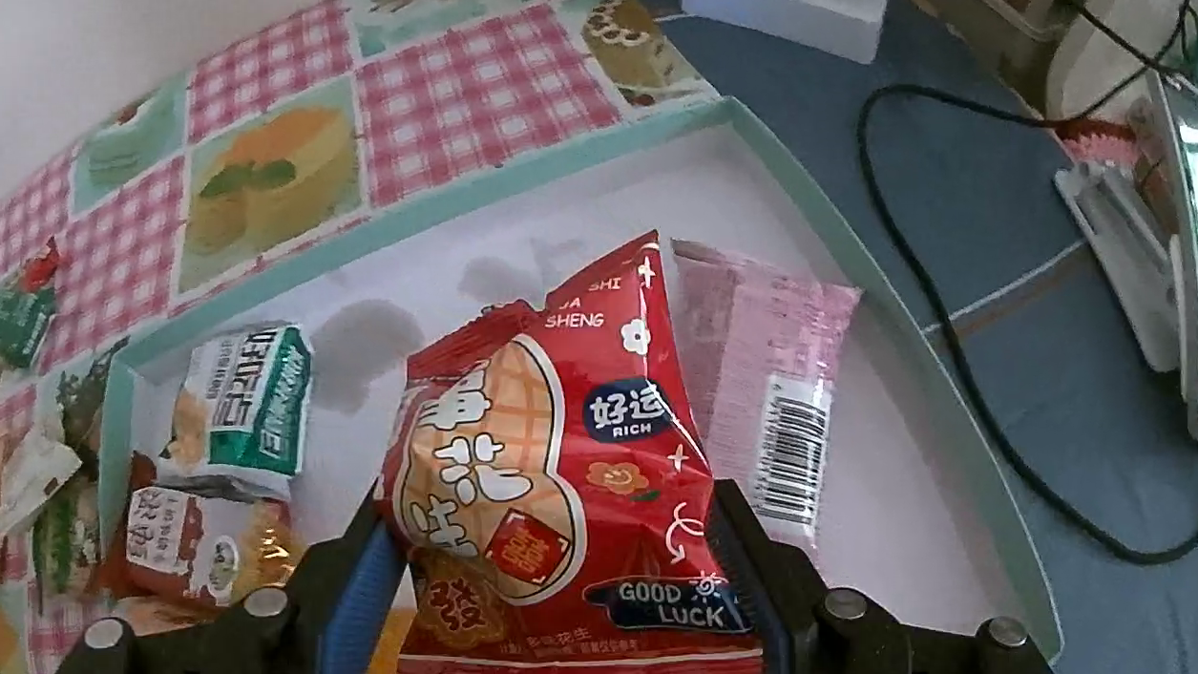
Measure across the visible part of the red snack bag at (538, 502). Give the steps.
Actual size ≈ 5.5 cm
Edge pixels: (403, 536), (705, 461)
Apparent size = √((705 - 403)² + (536 - 461)²) = 311 px
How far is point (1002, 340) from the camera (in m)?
0.178
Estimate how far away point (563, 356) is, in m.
0.102
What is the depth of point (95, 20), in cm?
30.7
